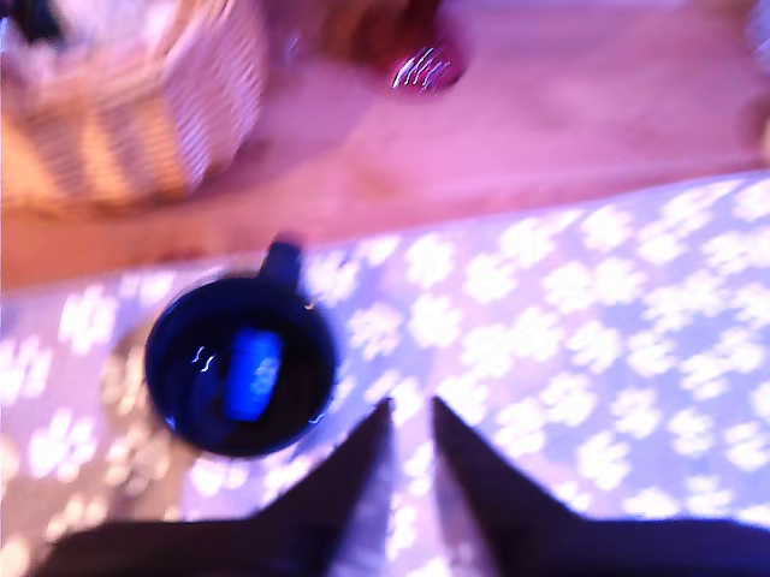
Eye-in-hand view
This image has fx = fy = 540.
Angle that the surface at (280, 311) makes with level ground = 87°
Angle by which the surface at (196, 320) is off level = 87°
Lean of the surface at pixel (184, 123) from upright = 7°
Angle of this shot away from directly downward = 23°
